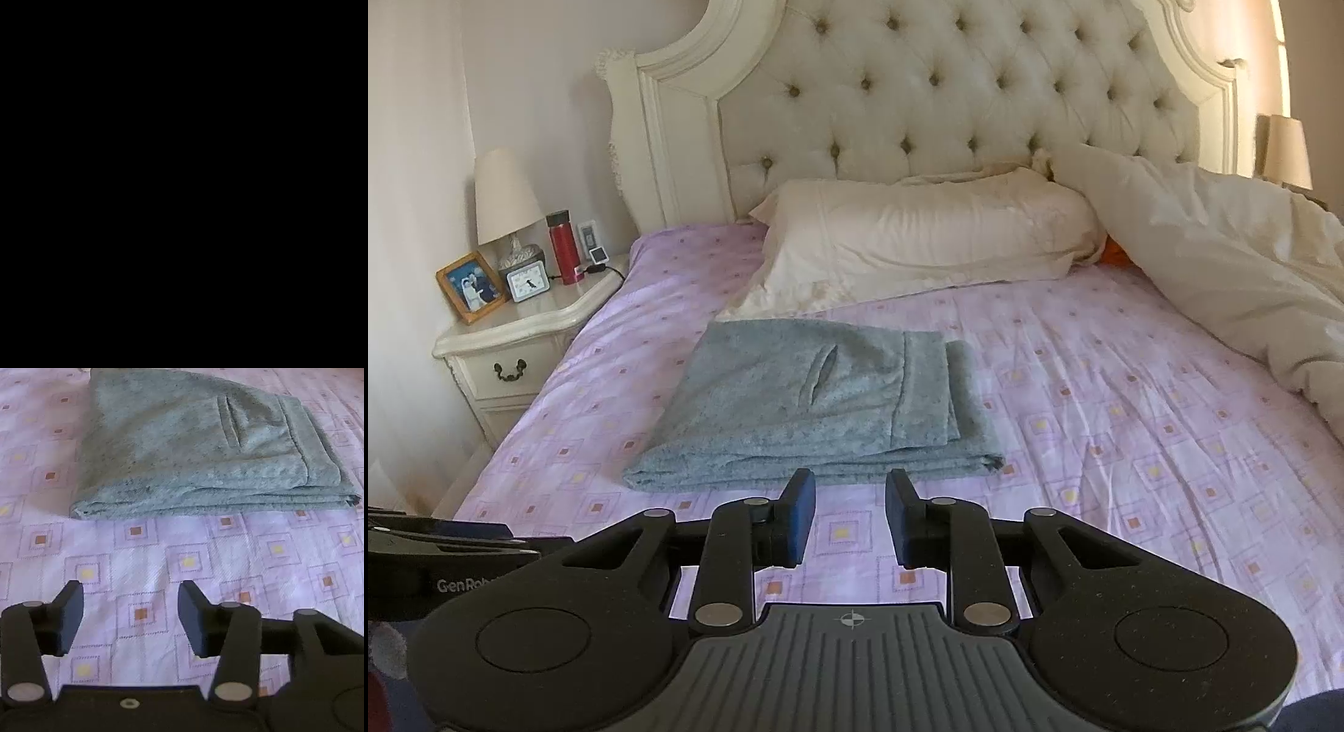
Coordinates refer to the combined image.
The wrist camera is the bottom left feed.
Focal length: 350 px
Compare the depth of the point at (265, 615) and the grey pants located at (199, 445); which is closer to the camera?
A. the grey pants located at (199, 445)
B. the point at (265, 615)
B
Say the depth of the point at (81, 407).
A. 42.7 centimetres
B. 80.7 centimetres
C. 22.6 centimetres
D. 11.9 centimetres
A
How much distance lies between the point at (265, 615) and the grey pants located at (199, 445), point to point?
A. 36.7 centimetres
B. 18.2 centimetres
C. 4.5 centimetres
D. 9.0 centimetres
B
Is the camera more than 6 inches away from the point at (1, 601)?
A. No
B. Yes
B
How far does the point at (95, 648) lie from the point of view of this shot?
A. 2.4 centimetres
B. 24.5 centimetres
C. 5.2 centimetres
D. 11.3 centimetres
B
